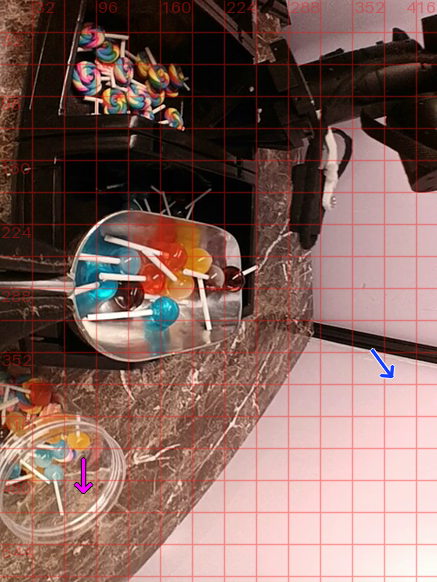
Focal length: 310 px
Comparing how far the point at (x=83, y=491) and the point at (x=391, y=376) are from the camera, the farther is the point at (x=391, y=376).
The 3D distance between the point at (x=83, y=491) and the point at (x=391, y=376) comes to 67.2 cm.
